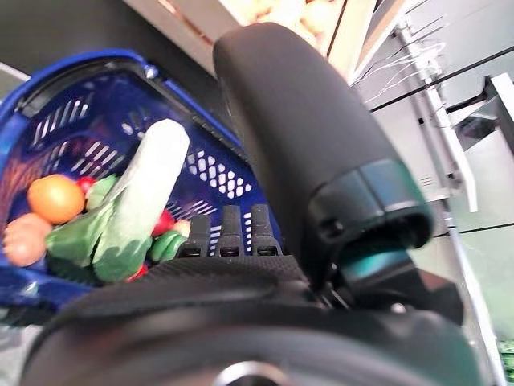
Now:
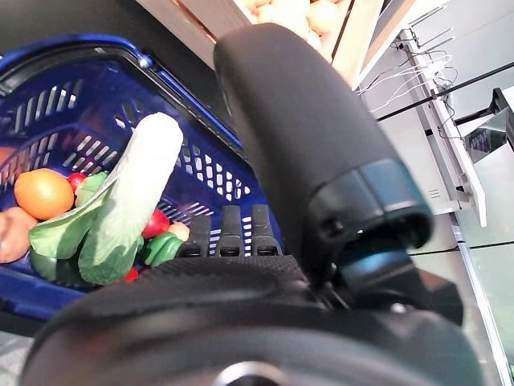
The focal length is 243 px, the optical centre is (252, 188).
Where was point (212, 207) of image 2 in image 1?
[215, 204]
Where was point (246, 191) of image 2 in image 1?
[247, 189]
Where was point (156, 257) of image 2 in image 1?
[163, 254]
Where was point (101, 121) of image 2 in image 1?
[110, 128]
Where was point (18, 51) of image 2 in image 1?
[42, 73]
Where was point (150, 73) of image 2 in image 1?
[156, 83]
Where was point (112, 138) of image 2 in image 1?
[120, 144]
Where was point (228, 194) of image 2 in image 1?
[230, 192]
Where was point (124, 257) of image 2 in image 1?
[136, 256]
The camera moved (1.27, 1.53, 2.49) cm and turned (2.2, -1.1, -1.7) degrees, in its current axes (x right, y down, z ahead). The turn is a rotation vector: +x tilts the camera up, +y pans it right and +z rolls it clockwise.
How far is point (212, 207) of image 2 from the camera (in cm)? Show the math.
Same point in image 1: (215, 204)
Lens distortion: small
Without the rotation = (215, 204) rotated by (-2.2, 1.1, 1.7) degrees = (219, 212)
Parallax in x = 219 - 212 = 7 px, too small to triangulate
Depth: about 55.1 cm
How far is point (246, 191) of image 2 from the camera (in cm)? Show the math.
Same point in image 1: (247, 189)
Lens distortion: small
Without the rotation = (247, 189) rotated by (-2.2, 1.1, 1.7) degrees = (251, 198)
Parallax in y = 198 - 191 = 7 px, too small to triangulate
Depth: about 50.6 cm
